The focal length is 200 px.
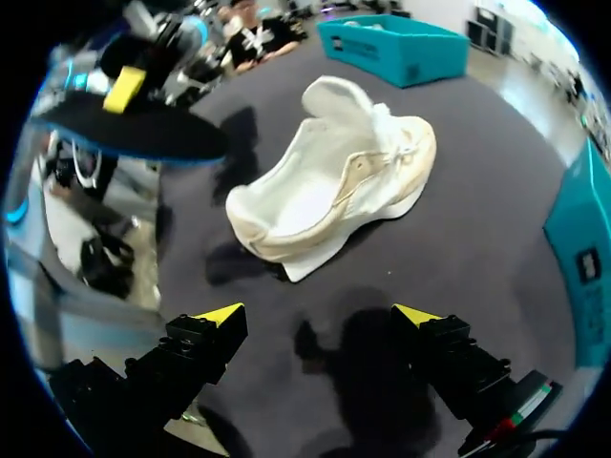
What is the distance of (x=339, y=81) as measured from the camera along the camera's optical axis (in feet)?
0.365

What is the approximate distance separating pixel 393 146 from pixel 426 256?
0.132 metres

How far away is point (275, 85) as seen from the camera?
45.5 centimetres

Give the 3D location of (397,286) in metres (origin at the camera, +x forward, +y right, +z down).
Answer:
(0.212, 0.090, 0.059)

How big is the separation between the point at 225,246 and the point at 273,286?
0.103 meters

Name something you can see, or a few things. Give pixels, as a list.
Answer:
- shoe (334,181)
- insole (134,126)

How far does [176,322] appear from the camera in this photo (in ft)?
0.211

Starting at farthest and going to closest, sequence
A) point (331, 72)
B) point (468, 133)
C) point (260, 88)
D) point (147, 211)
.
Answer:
point (147, 211) > point (260, 88) > point (331, 72) > point (468, 133)

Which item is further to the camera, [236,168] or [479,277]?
[236,168]

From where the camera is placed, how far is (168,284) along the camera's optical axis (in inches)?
11.08

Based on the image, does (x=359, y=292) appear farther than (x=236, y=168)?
No

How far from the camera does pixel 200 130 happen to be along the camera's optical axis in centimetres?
12.6

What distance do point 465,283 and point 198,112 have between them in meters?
0.869

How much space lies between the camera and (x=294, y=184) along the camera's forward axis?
214 mm

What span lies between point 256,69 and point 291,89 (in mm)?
374

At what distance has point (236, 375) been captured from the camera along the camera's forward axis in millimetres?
205

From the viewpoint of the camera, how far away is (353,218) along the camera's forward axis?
0.192 meters

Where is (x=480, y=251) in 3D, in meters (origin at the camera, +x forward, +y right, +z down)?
(0.198, 0.210, 0.022)
